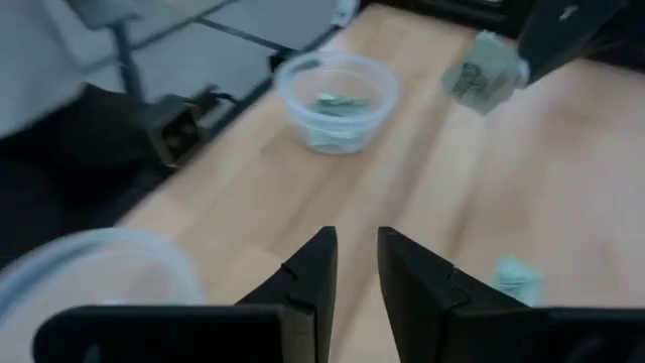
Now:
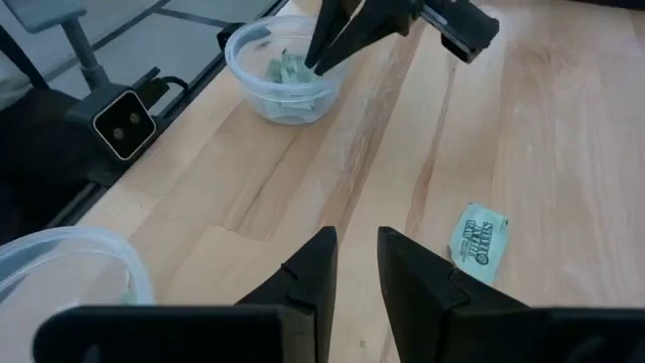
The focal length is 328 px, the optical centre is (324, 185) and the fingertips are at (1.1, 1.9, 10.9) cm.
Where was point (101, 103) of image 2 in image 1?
[162, 113]
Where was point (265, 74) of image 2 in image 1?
[311, 103]
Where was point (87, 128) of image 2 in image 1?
[146, 134]
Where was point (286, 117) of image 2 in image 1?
[327, 145]
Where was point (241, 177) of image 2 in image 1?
[280, 199]
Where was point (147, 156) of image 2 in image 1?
[191, 166]
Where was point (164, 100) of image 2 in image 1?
[214, 113]
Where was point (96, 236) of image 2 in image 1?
[141, 239]
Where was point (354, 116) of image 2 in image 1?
[394, 152]
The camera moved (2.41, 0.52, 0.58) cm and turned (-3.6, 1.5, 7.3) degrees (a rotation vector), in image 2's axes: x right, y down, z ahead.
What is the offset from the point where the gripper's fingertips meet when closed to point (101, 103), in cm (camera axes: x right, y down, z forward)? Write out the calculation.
In image 1: (162, 113)
Lens distortion: small
Without the rotation = (162, 113) rotated by (3.6, -1.5, -7.3) degrees = (139, 112)
Parallax in x = 139 − 101 = 38 px
Pixels from centre = 139 − 324 = -185 px
Depth = (focal length × move right − pixels from centre × move ahead) ÷ parallax = (328 × 2.41 − (-185) × 0.58) ÷ 38 = (790.48 − (-107.3)) ÷ 38 = 897.78 ÷ 38 = 23.6 cm
Right of the camera ≈ -16.3 cm
Down from the camera ≈ -6.0 cm
From the fingertips = (right, down, depth) − fingertips = (-16.3, -6.0, 23.6) − (1.1, 1.9, 10.9) = (-17.4, -7.9, 12.7) cm
Would the fingertips close on that exact spot? no
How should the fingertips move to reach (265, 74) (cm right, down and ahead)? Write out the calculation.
In image 1: (311, 103)
Lens distortion: small
Without the rotation = (311, 103) rotated by (3.6, -1.5, -7.3) degrees = (290, 84)
Parallax in x = 290 − 265 = 25 px
Pixels from centre = 290 − 324 = -34 px
Depth = (focal length × move right − pixels from centre × move ahead) ÷ parallax = (328 × 2.41 − (-34) × 0.58) ÷ 25 = (790.48 − (-19.72)) ÷ 25 = 810.2 ÷ 25 = 32.4 cm
Right of the camera = (x − centre x) × depth ÷ focal length = (265 − 324) × 32.4 ÷ 328 = -5.8 cm
Down from the camera = (y − centre y) × depth ÷ focal length = (74 − 185) × 32.4 ÷ 328 = -11.0 cm
From the fingertips = (right, down, depth) − fingertips = (-5.8, -11.0, 32.4) − (1.1, 1.9, 10.9) = (-6.9, -12.9, 21.5) cm
Would the fingertips close on that exact spot? no
